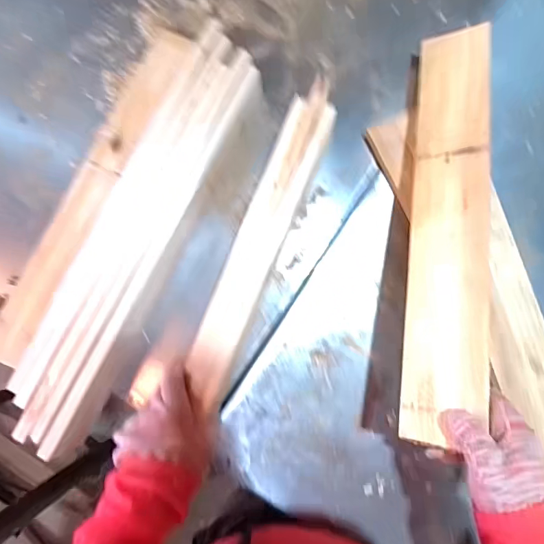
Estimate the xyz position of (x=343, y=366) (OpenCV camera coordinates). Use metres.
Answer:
(0.090, 0.119, 0.520)

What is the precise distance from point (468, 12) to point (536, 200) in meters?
0.27

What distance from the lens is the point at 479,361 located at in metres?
0.40

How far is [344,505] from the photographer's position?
0.51 metres

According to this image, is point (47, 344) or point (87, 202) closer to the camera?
point (47, 344)

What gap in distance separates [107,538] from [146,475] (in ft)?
0.18

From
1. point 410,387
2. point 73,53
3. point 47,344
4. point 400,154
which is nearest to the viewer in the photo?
point 410,387

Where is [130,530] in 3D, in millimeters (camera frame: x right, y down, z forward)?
(-119, 219, 348)

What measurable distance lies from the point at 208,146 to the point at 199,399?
0.29 m

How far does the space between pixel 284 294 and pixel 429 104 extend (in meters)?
0.29

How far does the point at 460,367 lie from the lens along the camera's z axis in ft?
1.32

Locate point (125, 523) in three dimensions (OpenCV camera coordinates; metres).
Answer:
(-0.125, 0.214, 0.351)

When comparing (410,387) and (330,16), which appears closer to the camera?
(410,387)

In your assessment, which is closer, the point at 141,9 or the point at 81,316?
the point at 81,316

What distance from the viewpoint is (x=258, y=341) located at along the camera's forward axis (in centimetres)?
52.8

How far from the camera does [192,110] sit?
487mm

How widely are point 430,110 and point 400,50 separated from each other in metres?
0.13

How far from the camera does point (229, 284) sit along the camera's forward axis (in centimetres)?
44.9

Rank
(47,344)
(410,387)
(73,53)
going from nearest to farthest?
(410,387) < (47,344) < (73,53)

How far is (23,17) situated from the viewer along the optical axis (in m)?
0.59

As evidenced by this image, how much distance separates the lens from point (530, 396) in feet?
1.54

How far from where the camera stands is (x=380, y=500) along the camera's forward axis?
50.1 centimetres

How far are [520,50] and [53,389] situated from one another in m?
0.72
